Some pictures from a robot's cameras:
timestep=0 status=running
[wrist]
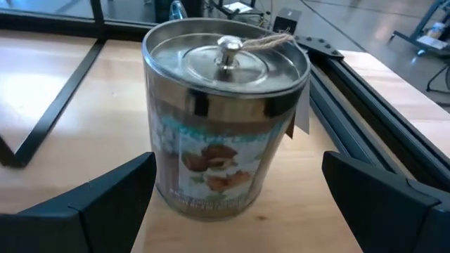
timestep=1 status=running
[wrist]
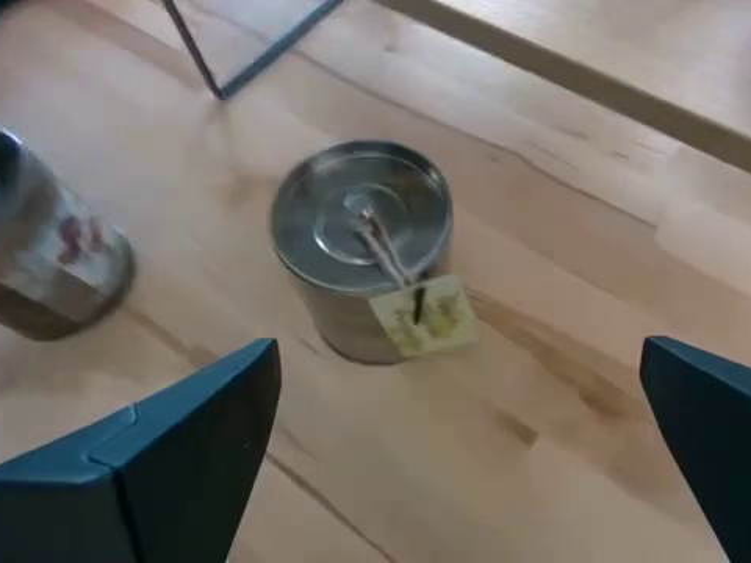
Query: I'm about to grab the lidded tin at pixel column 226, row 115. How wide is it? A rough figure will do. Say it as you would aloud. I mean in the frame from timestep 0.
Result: sixty-eight millimetres
